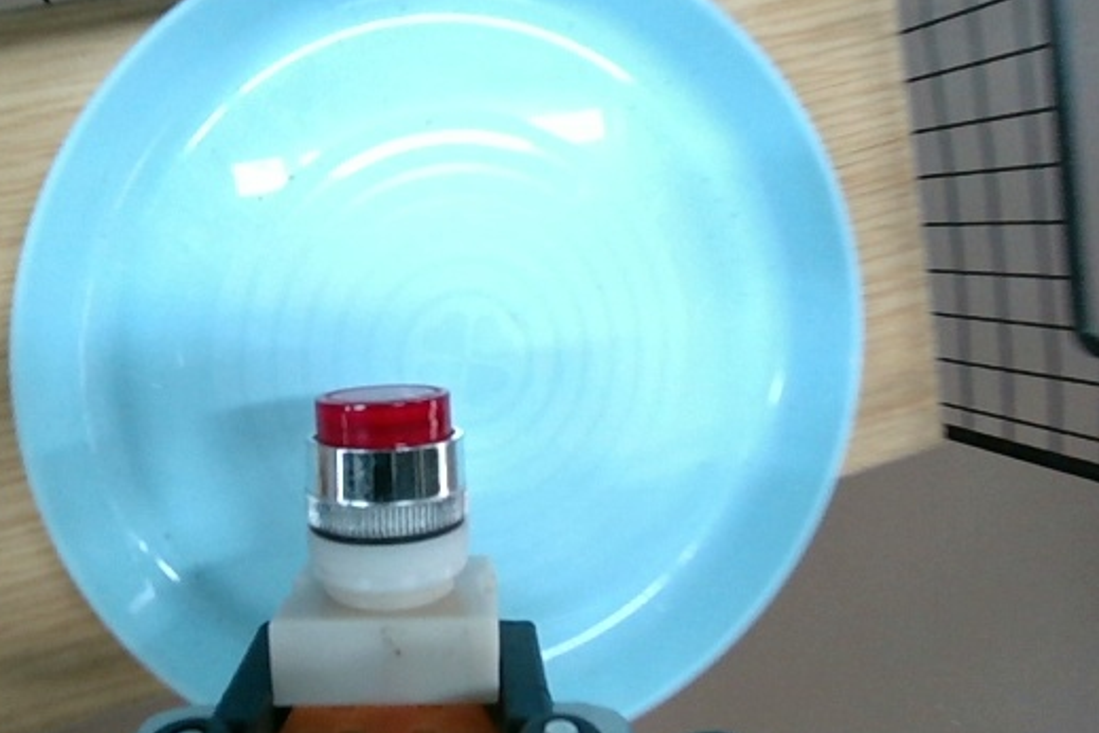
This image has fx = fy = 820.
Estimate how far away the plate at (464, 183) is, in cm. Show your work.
Real span ≈ 19.7 cm
Edge pixels: (14, 298), (861, 323)
Span in the image = √((861 − 14)² + (323 − 298)²) = 847 px
Depth = focal length × real span ÷ span in the image = 820 × 19.7 ÷ 847 = 19.1 cm
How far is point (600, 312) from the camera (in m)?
0.206
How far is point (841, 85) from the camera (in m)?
0.223
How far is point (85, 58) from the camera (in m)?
0.172
